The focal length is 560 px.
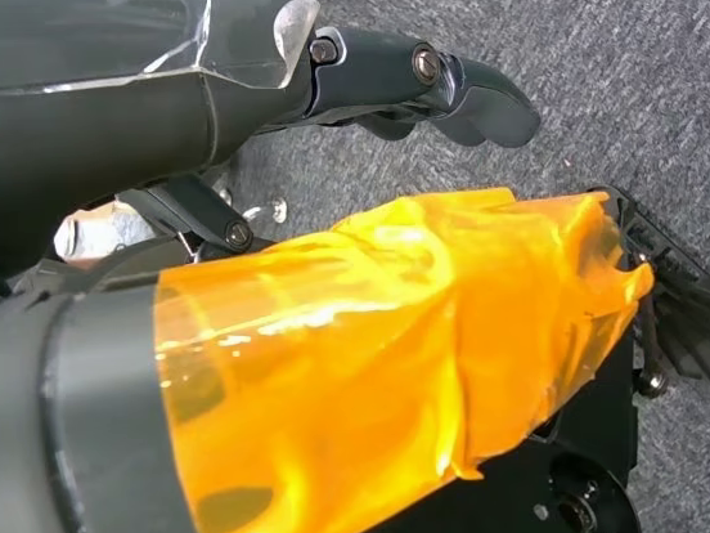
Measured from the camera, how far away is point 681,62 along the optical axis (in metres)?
0.460

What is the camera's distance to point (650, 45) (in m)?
0.475

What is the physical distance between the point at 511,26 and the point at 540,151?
131 millimetres

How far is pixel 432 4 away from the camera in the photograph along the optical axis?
628 millimetres

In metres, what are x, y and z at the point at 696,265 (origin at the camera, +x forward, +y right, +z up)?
(0.450, 0.287, 0.001)

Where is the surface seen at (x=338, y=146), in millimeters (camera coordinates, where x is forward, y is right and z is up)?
(766, -21, 163)

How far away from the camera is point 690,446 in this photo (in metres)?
0.494

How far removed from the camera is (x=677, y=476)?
505mm

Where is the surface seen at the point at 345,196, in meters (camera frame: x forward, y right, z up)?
(0.772, -0.012, 0.096)

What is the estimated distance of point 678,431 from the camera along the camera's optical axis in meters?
0.500

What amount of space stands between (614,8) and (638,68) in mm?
60

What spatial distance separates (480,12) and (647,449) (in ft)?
1.565

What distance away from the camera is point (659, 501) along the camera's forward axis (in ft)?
1.708

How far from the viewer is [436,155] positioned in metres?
0.654

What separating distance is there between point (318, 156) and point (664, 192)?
1.518ft

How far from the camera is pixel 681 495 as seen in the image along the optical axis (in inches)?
19.86
